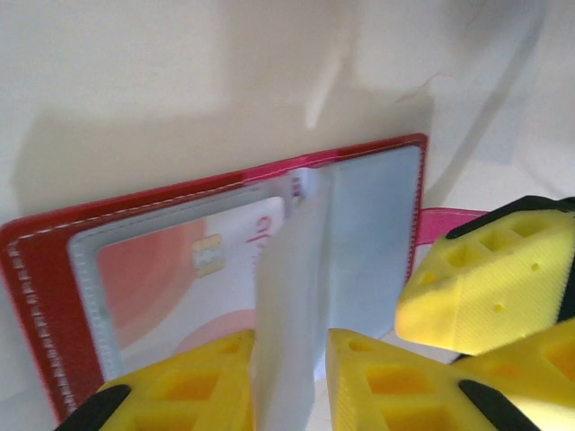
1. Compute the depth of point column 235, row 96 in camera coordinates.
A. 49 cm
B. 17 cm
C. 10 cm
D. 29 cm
C
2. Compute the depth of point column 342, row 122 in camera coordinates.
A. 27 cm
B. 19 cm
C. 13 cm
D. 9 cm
C
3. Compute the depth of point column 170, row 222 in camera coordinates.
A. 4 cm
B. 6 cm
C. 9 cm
C
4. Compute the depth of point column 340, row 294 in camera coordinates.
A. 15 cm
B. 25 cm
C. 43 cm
A
